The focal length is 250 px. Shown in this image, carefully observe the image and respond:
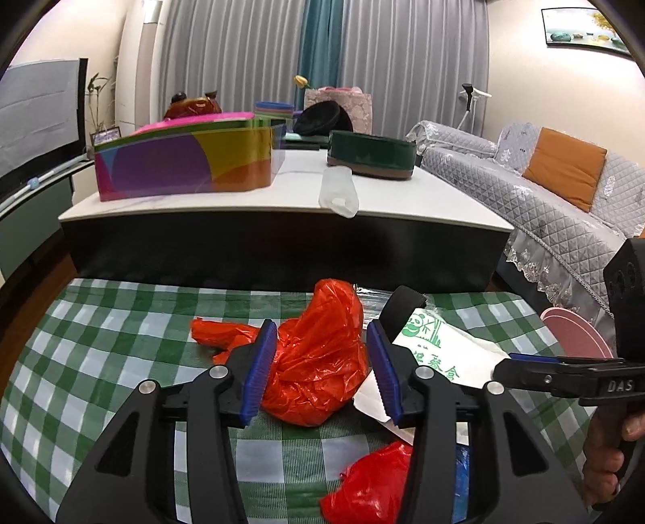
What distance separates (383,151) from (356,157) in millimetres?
39

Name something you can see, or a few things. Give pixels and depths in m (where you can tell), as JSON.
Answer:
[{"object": "pink bin", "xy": [577, 335]}, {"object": "small red bag", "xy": [371, 480]}, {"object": "counter", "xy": [101, 363]}, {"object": "orange-red bag", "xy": [319, 363], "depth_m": 0.137}]

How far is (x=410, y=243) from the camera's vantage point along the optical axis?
237 mm

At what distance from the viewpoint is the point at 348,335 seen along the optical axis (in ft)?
0.44

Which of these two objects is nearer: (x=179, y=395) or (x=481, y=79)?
(x=179, y=395)

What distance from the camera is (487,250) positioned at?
0.25 m

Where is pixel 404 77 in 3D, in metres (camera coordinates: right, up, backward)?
(0.685, 1.558, -1.574)

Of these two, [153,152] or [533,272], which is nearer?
[153,152]

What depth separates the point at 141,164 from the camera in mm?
202

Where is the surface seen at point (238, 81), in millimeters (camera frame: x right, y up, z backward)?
(-672, 1445, -1506)

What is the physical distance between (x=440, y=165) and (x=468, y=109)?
38.86 inches

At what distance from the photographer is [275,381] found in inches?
5.24

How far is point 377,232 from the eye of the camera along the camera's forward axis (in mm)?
228

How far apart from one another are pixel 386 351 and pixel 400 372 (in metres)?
0.01

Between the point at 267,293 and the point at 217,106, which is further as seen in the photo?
the point at 217,106

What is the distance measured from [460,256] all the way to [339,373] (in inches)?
7.89

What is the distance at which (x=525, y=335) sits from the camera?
223 millimetres

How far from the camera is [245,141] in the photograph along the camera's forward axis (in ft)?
0.69
